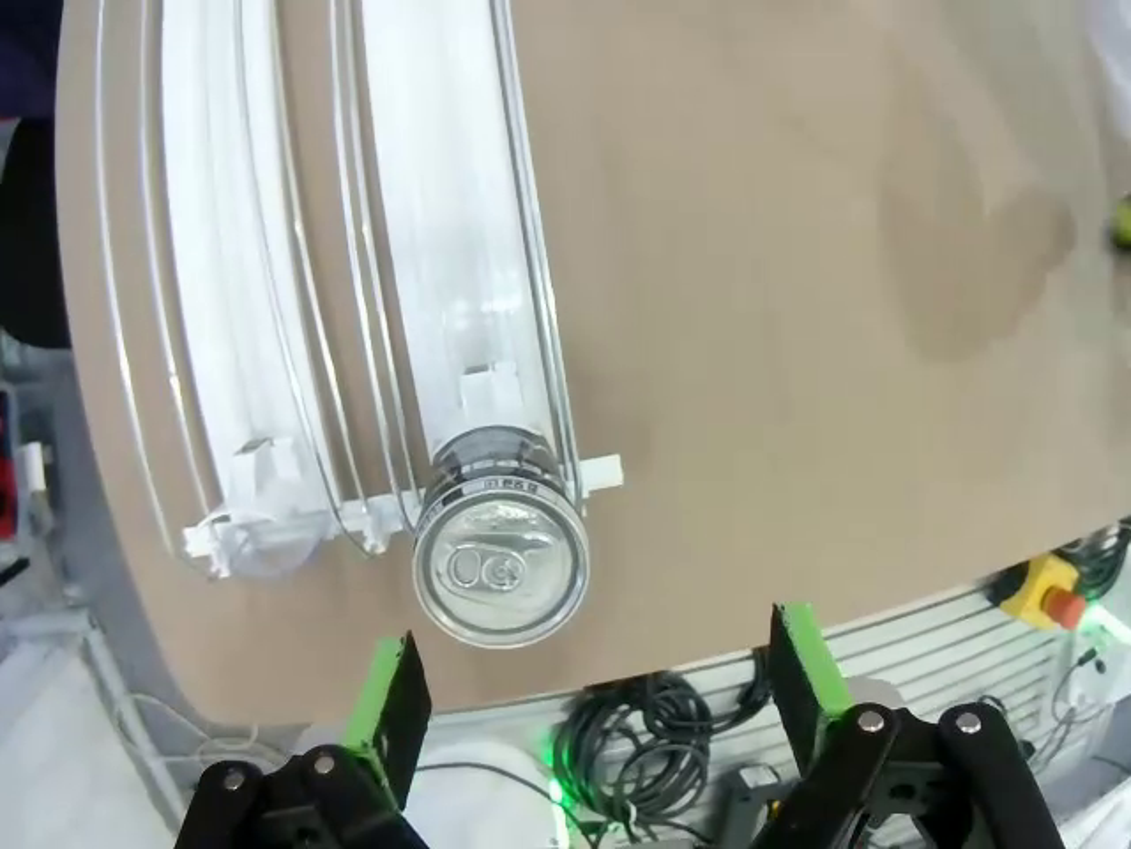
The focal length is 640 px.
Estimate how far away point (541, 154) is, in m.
0.299
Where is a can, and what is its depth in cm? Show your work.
Position in the image: (500, 556)
Opposite edges: (417, 537), (585, 537)
Span in the image = 585 − 417 = 168 px
Physical span ≈ 5.1 cm
Distance from the camera = focal length × physical span / span in the image = 640 × 5.1 / 168 = 19.4 cm
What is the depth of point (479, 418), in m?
0.313
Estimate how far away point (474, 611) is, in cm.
19.5
